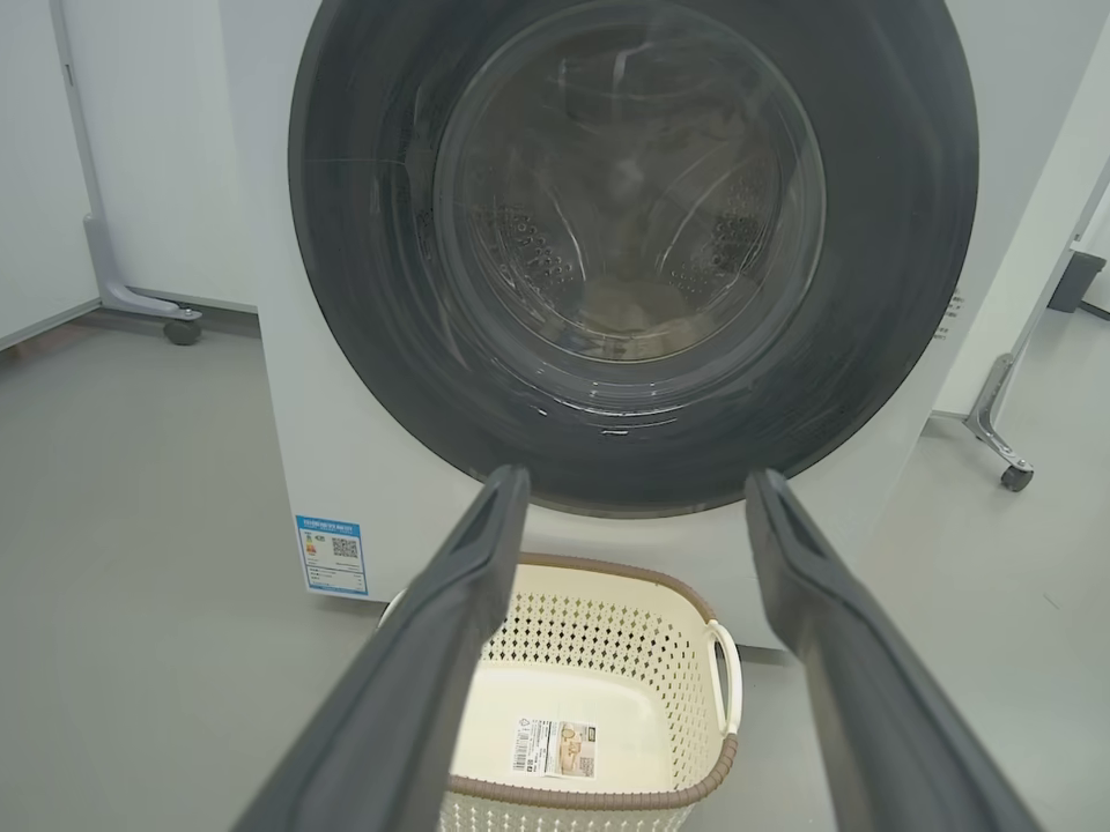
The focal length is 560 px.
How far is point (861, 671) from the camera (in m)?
0.064
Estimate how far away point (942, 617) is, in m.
0.808
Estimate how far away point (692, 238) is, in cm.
47.2
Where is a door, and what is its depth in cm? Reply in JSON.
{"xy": [889, 232], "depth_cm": 40.5}
